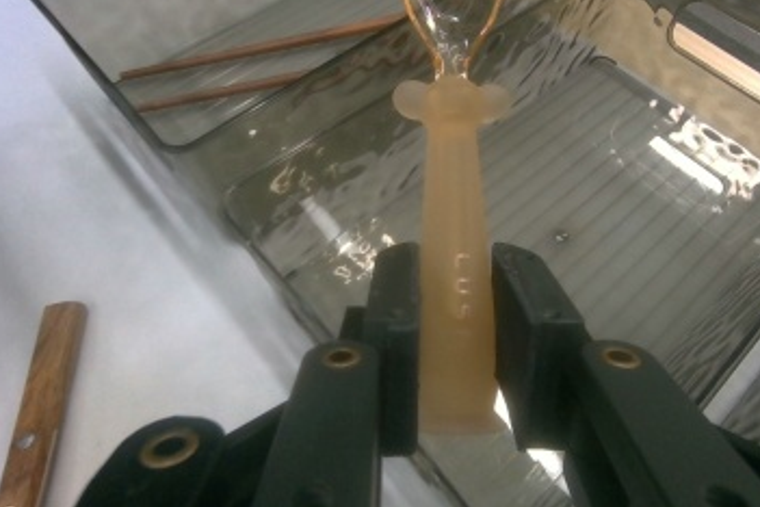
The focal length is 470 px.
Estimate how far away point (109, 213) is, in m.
0.25
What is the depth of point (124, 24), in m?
0.28
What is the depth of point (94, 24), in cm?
26.6
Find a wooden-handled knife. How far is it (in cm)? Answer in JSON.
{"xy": [42, 410], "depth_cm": 19.2}
